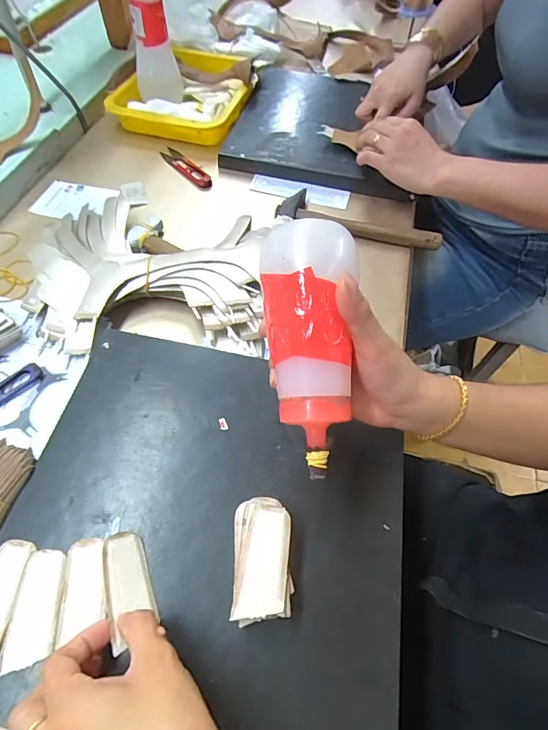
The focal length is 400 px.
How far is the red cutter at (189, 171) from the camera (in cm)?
60.2
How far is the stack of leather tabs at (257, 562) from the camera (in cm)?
29.0
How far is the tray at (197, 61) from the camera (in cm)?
67.9
